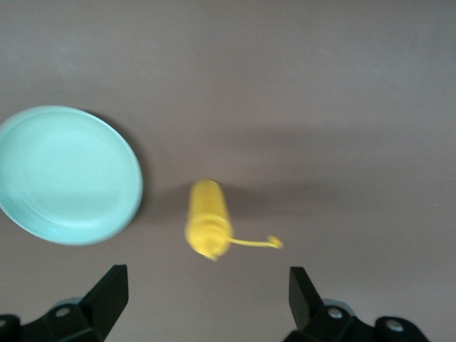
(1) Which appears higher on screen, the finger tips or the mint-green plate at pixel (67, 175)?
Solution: the mint-green plate at pixel (67, 175)
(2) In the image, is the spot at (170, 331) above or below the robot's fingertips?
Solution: below
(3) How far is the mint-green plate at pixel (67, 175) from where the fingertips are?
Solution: about 12.9 inches
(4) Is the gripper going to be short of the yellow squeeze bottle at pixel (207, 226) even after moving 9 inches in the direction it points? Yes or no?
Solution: no
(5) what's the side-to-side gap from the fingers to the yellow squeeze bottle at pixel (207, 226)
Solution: left 0.5 inches
